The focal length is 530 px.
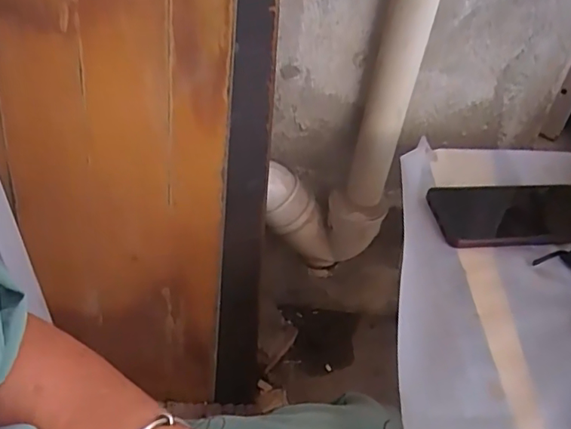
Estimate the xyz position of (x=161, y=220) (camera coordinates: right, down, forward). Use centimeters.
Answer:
(-15.4, 0.7, 67.5)

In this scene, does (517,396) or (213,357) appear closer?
(517,396)

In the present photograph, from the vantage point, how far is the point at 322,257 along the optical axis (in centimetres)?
77.0

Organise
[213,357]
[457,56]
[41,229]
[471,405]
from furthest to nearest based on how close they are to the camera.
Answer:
[213,357], [41,229], [457,56], [471,405]

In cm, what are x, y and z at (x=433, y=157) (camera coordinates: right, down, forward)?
(16.3, -6.3, 58.3)

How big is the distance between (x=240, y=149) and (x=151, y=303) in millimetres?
238

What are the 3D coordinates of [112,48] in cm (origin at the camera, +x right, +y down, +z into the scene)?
(-18.3, -17.6, 57.8)

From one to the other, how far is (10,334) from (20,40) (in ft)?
1.38

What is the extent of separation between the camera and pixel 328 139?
733mm

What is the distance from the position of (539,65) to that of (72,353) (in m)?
0.58

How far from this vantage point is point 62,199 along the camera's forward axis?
67.2cm

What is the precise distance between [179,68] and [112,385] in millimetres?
379

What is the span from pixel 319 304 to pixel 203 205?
40.9 centimetres

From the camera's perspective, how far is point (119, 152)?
648mm

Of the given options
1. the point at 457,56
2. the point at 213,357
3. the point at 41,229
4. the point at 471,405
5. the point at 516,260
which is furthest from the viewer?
the point at 213,357

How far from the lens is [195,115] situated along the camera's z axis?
60.1cm

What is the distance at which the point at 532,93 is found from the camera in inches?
25.14

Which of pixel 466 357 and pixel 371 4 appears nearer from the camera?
pixel 466 357

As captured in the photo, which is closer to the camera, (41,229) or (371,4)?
(371,4)

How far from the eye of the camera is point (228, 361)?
85.3 cm

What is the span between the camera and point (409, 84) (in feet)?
2.00

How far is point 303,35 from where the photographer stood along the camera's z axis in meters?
0.63

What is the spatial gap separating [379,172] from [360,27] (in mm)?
184
